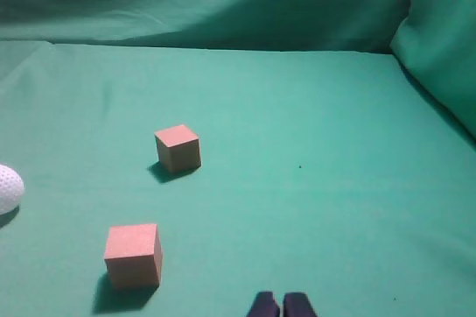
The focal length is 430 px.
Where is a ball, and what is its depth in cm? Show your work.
Position in the image: (12, 188)
Edge pixels: (12, 169), (12, 210)
Apparent size = 210 - 169 = 41 px
True size ≈ 3.2 cm
Depth = focal length * true size / apparent size = 430 * 3.2 / 41 = 33.6 cm
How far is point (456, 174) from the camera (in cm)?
39.9
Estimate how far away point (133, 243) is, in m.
0.27
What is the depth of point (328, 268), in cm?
30.0
